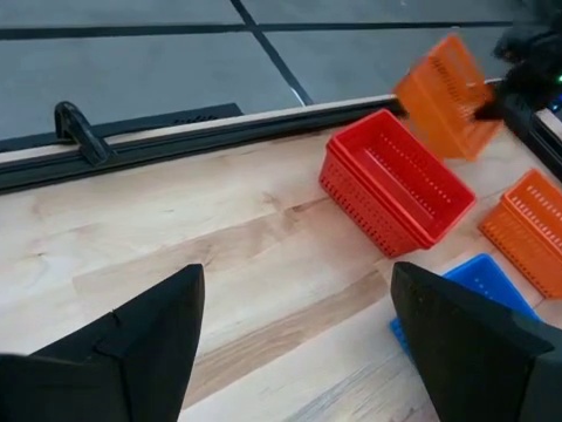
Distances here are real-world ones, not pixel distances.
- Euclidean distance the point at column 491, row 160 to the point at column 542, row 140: 16.6 centimetres
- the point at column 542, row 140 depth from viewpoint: 72.3 centimetres
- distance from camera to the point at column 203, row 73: 180.8 centimetres
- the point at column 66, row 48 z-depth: 157.7 centimetres
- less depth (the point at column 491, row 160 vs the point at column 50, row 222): the point at column 50, row 222
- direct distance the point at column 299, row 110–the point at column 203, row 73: 146.0 centimetres
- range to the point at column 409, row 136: 46.6 centimetres
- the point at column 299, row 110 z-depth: 50.7 centimetres
